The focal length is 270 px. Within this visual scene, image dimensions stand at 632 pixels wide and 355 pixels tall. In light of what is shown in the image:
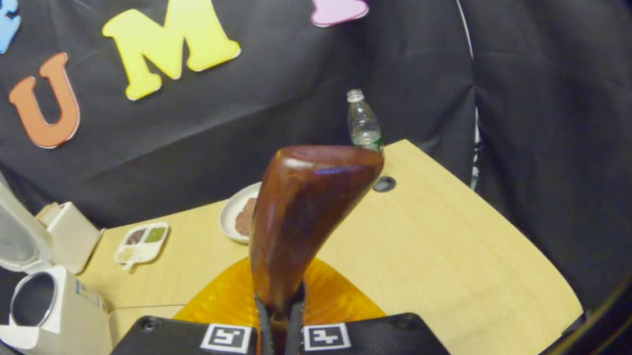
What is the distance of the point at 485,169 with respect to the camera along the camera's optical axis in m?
0.914

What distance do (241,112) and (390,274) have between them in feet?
1.881

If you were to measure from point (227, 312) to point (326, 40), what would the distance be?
73.3 cm

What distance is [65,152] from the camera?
55.4 centimetres

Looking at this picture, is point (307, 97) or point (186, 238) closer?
point (186, 238)

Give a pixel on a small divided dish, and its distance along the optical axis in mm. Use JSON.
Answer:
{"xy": [142, 243], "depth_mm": 558}

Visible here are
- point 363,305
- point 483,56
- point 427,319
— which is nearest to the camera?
point 363,305

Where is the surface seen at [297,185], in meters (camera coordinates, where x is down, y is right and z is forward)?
(0.003, -0.005, 0.074)

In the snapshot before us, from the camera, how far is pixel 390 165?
615 millimetres

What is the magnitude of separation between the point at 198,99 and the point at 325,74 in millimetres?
363

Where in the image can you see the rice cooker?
(56, 316)

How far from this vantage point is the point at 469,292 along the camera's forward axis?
11.61 inches

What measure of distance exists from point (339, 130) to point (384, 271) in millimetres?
515

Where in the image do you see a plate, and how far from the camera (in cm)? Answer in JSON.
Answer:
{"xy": [227, 216], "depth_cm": 58.7}

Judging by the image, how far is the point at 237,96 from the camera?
65.5 cm

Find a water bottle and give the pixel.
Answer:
(363, 124)

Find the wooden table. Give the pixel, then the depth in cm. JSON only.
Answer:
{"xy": [454, 267], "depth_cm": 34.3}

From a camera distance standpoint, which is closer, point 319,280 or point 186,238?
point 319,280

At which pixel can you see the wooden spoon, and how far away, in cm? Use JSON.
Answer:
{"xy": [300, 219], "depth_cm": 7.9}

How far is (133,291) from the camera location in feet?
1.395

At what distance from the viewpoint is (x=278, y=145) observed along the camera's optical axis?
748 mm

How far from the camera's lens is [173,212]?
29.88 inches

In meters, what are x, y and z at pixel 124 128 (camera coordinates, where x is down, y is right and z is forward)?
(-0.148, -0.550, 0.602)
